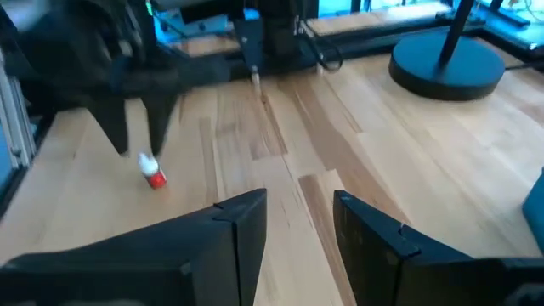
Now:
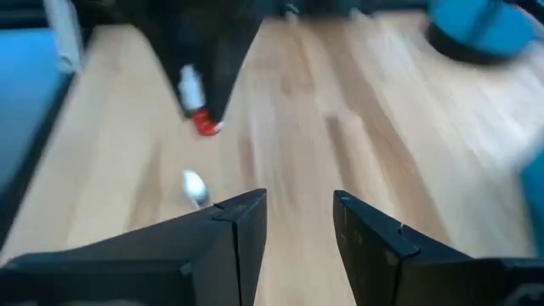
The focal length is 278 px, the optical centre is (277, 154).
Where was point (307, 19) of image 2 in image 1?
[273, 78]
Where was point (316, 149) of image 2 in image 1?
[292, 217]
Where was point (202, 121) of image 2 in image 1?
moved
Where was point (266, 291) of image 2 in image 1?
out of view
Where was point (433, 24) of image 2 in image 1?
[398, 67]
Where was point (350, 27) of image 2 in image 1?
[316, 80]
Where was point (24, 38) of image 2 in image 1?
out of view
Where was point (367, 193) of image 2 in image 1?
hidden
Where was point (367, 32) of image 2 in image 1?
[334, 83]
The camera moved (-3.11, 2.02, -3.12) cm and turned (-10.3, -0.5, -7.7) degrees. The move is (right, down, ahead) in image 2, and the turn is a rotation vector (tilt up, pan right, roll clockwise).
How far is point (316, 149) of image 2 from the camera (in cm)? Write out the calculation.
Match in image 1: (292, 217)
Lens distortion: small
Without the rotation = (292, 217) rotated by (10.3, 0.5, 7.7) degrees = (289, 168)
Disparity in x = 289 - 316 = -27 px
Pixels from centre = 289 - 277 = 12 px
Depth = (focal length * move right - pixels from centre * move ahead) / disparity = (278 * (-3.11) - 12 * (-3.12)) / (-27) = (-864.58 - (-37.44)) / (-27) = -827.14 / (-27) = 30.6 cm
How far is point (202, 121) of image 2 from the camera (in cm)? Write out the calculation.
Match in image 1: it moved, so can't triangulate
Estimated depth ~ 18.3 cm
